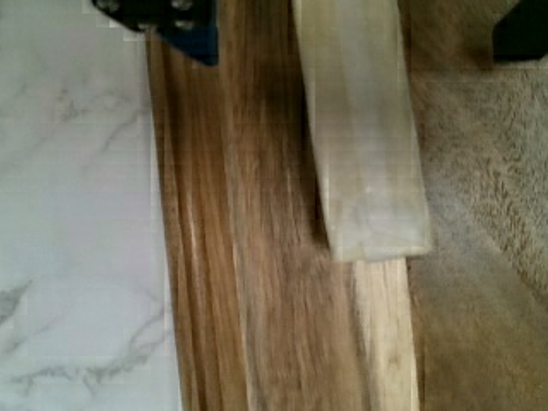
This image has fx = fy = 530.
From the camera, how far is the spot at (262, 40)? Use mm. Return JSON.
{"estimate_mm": 198}
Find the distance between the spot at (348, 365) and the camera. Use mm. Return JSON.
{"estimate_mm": 203}
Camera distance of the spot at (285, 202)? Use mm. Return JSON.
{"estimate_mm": 202}
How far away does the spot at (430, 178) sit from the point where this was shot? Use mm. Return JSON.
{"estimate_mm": 194}
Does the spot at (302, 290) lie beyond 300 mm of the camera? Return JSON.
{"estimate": false}
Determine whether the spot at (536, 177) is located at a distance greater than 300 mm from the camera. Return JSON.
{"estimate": false}
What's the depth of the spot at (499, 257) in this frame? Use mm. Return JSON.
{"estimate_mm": 193}
